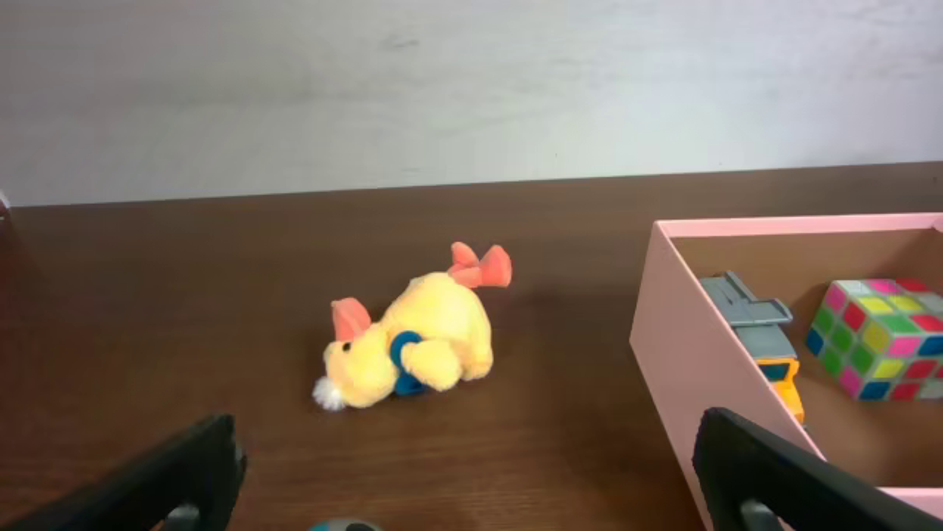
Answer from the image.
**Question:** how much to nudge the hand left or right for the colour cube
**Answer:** 25 cm to the right.

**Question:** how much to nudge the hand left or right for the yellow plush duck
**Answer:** 4 cm to the left.

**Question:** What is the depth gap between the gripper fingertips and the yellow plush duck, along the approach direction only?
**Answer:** Approx. 17 cm.

